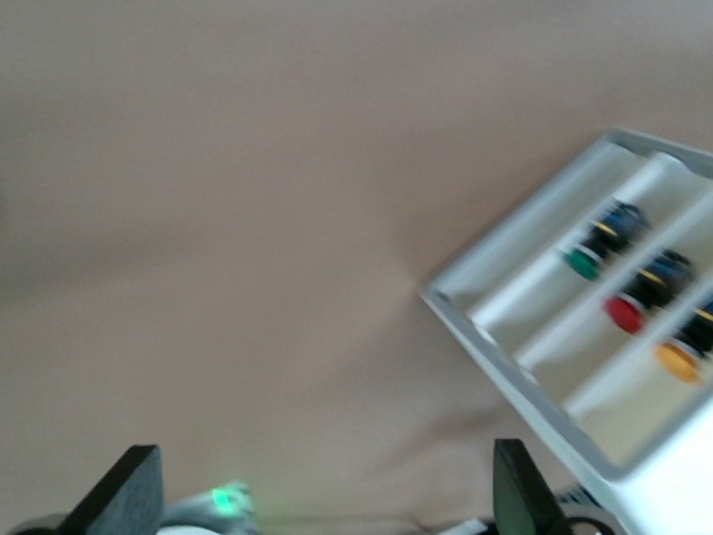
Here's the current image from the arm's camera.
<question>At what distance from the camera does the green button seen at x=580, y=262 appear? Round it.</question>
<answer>Its depth is about 21 in.</answer>
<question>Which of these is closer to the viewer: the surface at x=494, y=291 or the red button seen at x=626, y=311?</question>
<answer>Pretty sure it's the red button seen at x=626, y=311.</answer>
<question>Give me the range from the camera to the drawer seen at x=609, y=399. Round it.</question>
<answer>Roughly 17 in.</answer>
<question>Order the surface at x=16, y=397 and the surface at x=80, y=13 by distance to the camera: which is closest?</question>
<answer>The closer one is the surface at x=80, y=13.</answer>
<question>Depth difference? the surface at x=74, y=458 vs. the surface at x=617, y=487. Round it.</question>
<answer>7 in farther.</answer>
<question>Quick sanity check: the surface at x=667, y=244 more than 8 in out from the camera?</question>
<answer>yes</answer>
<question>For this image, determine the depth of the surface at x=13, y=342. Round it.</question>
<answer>19 in from the camera.</answer>
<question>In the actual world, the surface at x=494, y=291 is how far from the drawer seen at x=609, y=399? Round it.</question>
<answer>7 in</answer>
